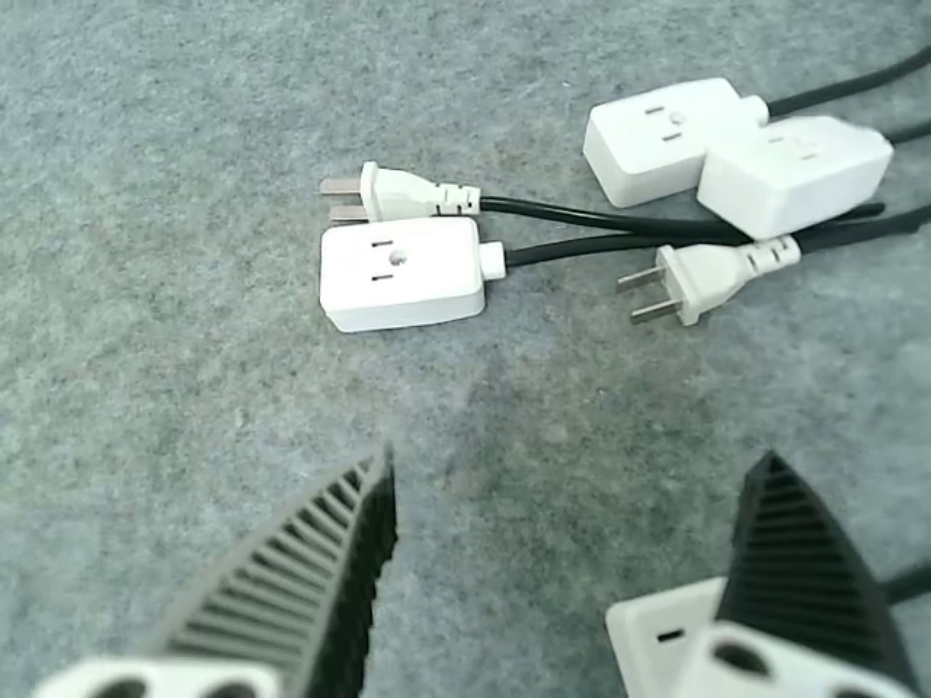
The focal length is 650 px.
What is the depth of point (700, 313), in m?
0.198
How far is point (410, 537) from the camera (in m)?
0.183
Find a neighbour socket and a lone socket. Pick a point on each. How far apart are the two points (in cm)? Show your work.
Neighbour socket: at (793, 172), depth ≈ 18.1 cm
Lone socket: at (400, 274), depth ≈ 19.5 cm
Gap in the image plane ≈ 11.2 cm
Depth gap = 19.5 − 18.1 = 1.4 cm
Straight-line distance = √(gap in the image plane² + depth gap²) = √(11.2² + 1.4²) = 11.3 cm
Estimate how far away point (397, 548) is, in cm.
18.2
